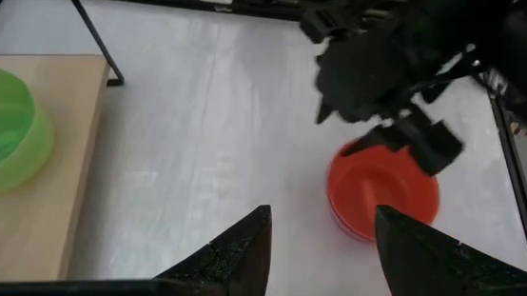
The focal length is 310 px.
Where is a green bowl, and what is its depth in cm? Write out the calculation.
Pixel: (17, 105)
Opposite edges: (21, 81), (21, 183)
Size in the image = 183 − 81 = 102 px
Actual size ≈ 9.6 cm
Depth = focal length × actual size ÷ size in the image = 310 × 9.6 ÷ 102 = 29.2 cm
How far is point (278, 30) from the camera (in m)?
0.482
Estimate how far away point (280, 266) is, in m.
0.329
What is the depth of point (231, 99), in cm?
41.7
